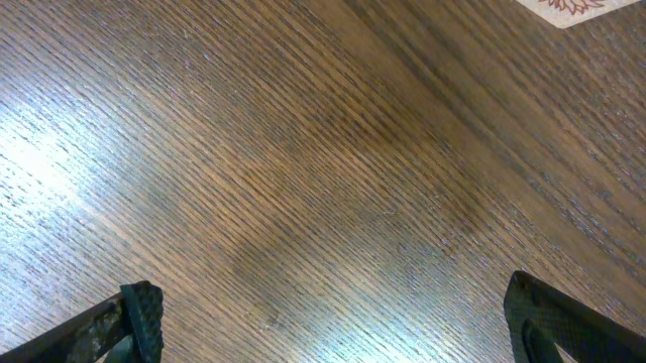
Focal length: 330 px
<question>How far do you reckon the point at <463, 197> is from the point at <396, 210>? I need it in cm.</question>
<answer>The direct distance between the point at <463, 197> and the point at <396, 210> works out to 2.3 cm.</answer>
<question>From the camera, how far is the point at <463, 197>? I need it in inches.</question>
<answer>The estimated depth of the point at <463, 197> from the camera is 4.3 in.</answer>
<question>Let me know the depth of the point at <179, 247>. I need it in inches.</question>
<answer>Along the camera's viewing axis, the point at <179, 247> is 4.6 in out.</answer>
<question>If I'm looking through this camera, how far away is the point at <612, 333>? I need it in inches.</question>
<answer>The distance from the camera to the point at <612, 333> is 2.3 in.</answer>
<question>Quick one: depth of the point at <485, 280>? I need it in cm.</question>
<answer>The distance from the camera to the point at <485, 280> is 11.5 cm.</answer>
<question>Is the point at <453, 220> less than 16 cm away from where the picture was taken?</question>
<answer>Yes</answer>
